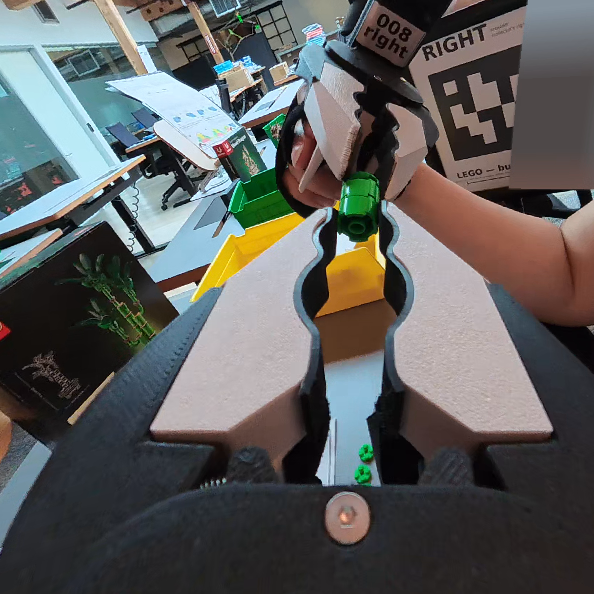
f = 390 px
By my estimate, the point at (421, 306) is 86 mm from the camera.
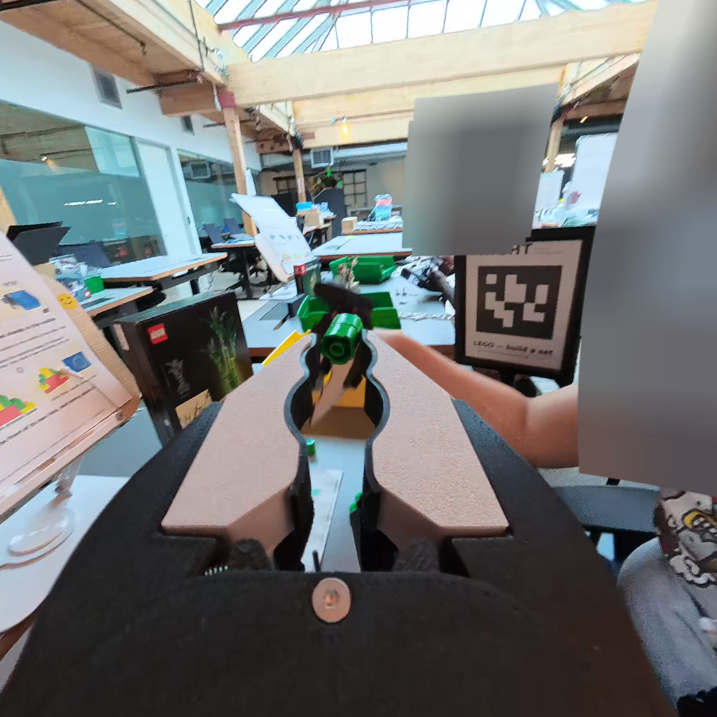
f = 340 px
By my estimate, the point at (342, 245) is 2472 mm from the camera.
